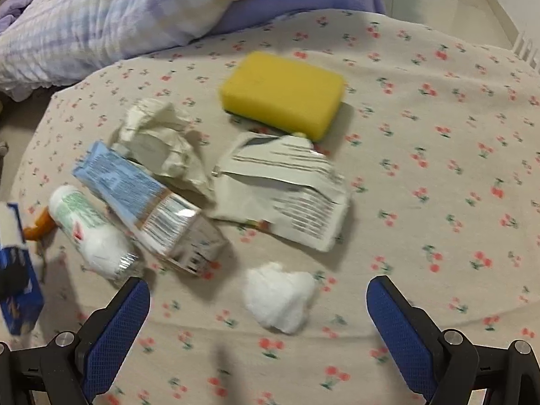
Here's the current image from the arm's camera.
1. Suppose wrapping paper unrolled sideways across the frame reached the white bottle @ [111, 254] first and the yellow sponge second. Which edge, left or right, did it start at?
left
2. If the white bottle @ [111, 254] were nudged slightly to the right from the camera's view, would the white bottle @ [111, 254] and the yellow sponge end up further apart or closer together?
closer together
